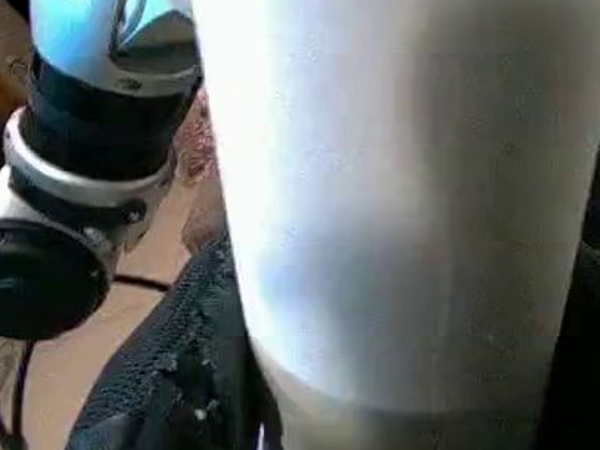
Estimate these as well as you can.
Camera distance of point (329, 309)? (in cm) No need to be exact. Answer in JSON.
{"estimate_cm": 6}
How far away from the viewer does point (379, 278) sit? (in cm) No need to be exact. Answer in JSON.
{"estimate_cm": 6}
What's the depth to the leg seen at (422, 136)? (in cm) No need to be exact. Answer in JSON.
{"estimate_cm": 5}
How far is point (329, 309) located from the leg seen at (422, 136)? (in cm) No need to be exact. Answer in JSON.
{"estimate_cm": 2}
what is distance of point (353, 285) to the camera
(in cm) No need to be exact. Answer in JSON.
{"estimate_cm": 6}
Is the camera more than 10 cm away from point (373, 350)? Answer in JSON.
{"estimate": false}
